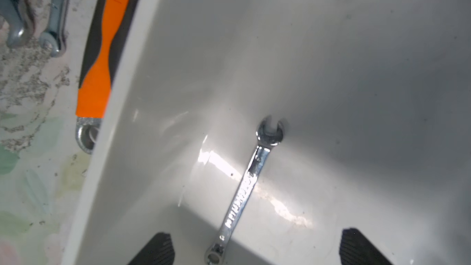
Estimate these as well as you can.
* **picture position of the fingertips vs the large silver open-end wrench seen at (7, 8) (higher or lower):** lower
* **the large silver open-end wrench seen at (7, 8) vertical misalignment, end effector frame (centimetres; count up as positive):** 7.3
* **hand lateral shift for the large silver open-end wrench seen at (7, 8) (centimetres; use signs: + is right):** -15.3
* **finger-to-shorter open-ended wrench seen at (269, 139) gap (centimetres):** 4.7
